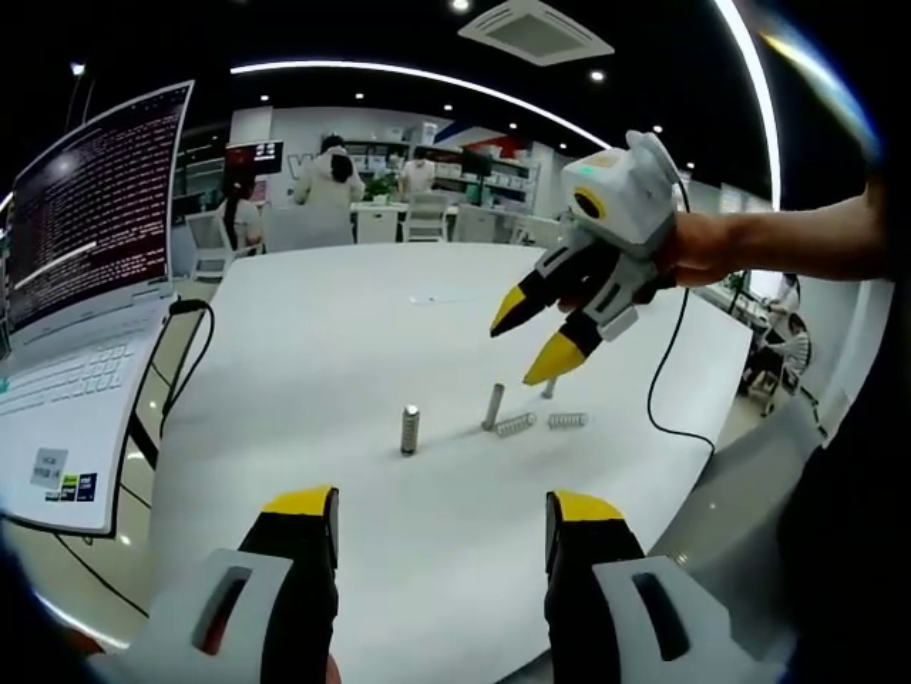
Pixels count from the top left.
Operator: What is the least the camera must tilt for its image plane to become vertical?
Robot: Roughly 29°
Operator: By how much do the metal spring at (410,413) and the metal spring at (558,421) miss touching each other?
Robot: Roughly 16.3 cm
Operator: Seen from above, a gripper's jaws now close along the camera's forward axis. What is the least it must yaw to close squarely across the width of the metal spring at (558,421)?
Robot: Roughly 8°
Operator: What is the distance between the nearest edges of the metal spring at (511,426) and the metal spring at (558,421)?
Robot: Roughly 1.5 cm
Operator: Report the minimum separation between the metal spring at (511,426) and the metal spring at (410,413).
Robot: Roughly 9.4 cm
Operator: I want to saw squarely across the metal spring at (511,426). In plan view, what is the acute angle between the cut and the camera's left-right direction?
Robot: Roughly 65°
